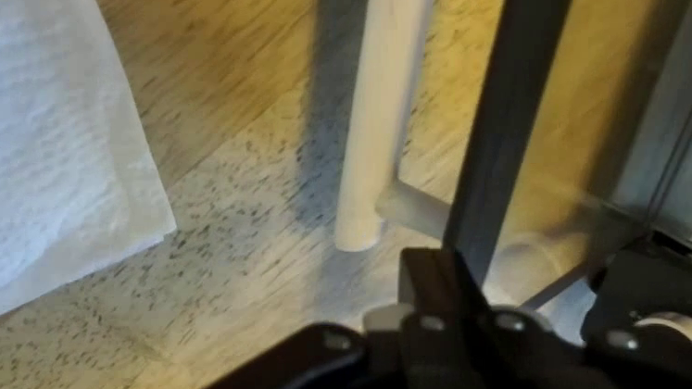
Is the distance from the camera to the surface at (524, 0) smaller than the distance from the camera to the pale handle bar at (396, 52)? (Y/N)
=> Y
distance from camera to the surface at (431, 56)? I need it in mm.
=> Around 236 mm
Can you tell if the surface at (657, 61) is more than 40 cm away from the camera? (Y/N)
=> N
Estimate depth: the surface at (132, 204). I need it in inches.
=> Around 7.7 in
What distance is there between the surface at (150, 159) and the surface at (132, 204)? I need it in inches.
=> Around 0.6 in
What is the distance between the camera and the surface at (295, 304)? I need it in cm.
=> Around 26.6 cm
